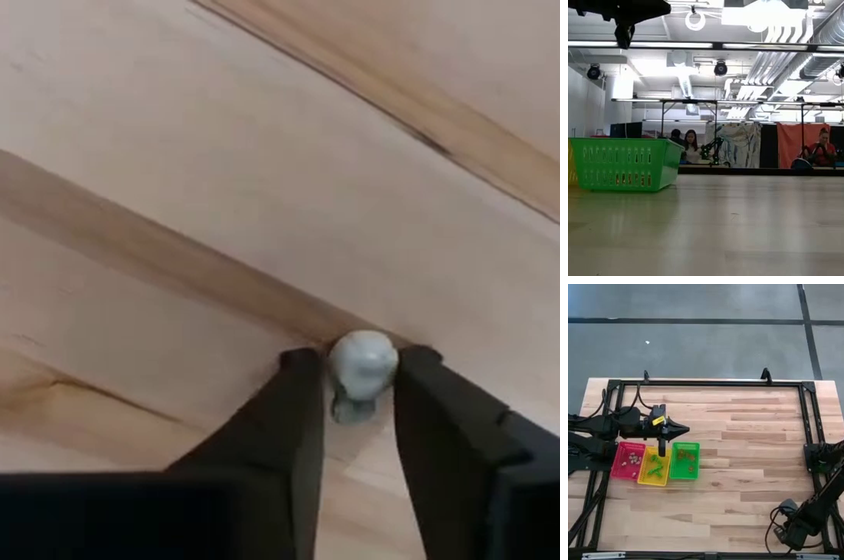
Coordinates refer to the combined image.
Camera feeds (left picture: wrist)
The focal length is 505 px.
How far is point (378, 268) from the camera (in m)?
0.082
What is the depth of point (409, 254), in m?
0.082
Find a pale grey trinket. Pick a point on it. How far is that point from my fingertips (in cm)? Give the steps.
Where the fingertips would meet: at (366, 364), depth ≈ 10.9 cm
Pale grey trinket: at (361, 358), depth ≈ 8.5 cm
Ahead = object depth − fingertip depth = 8.5 − 10.9 = -2.4 cm
Right of the fingertips ≈ -0.3 cm
Down from the fingertips ≈ -0.5 cm
Straight-line distance = √(ahead² + right² + down²) = √((-2.4)² + (-0.3)² + (-0.5)²) = 2.5 cm
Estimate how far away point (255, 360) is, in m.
0.090
